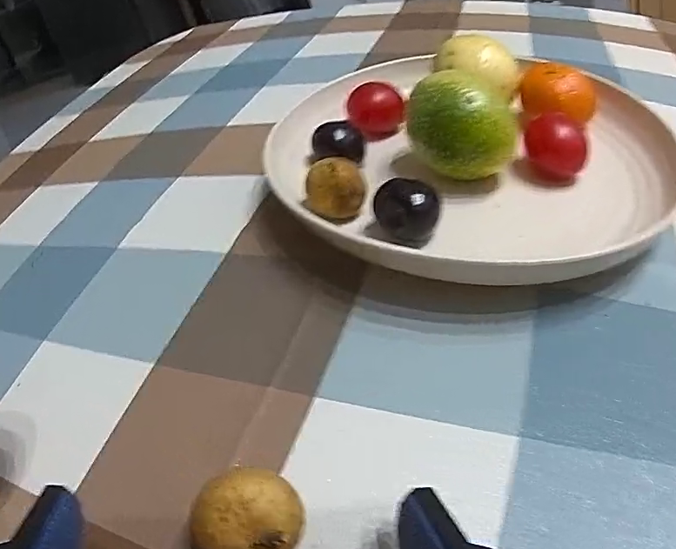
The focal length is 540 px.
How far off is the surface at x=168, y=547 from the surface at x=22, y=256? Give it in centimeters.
22.6 centimeters
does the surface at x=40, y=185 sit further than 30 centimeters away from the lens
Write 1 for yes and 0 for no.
1
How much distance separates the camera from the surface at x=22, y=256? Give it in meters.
0.285 meters
